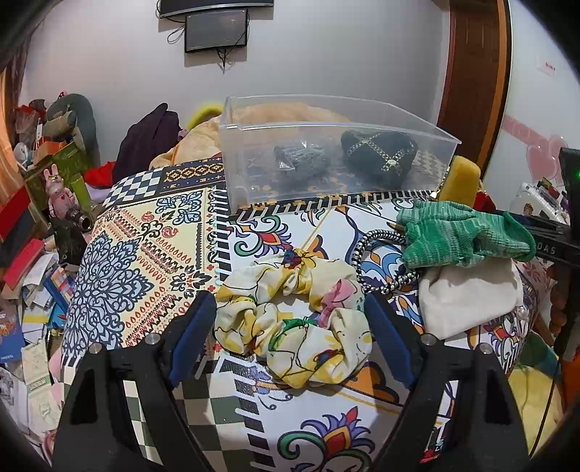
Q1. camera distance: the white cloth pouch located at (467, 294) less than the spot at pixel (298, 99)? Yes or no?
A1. Yes.

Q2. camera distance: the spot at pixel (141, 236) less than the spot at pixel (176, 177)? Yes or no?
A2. Yes.

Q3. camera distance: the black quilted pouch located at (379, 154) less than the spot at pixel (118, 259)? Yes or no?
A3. No.

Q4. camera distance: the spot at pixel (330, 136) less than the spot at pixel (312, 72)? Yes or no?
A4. Yes.

